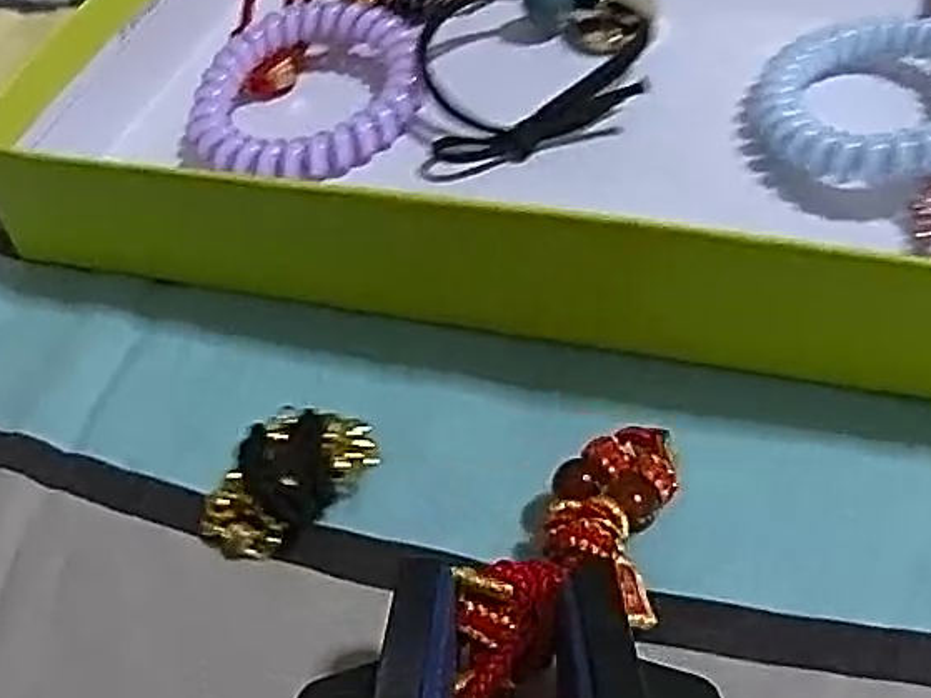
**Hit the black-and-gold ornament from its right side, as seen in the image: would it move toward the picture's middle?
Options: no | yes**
no

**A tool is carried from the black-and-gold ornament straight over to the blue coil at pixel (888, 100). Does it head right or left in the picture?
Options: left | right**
right

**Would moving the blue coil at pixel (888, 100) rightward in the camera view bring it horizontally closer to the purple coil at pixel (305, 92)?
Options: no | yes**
no

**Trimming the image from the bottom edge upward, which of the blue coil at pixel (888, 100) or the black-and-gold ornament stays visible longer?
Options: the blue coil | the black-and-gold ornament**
the blue coil

